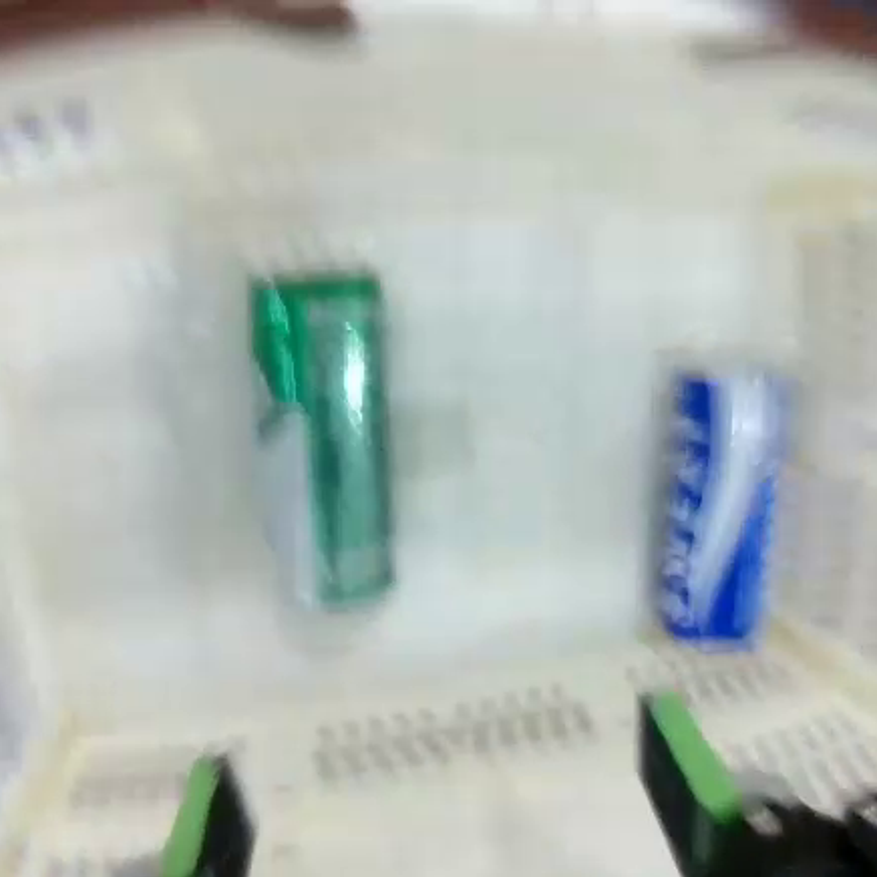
Moving the center of a region of interest from the green can at (320, 441) over to the blue can at (715, 503), is the horizontal move to the left or right?
=> right
An instruction says 'move ___ from the blue can at (715, 503) to reach the green can at (320, 441)' in the camera's view. Which word would make it wrong, right or left?
=> right
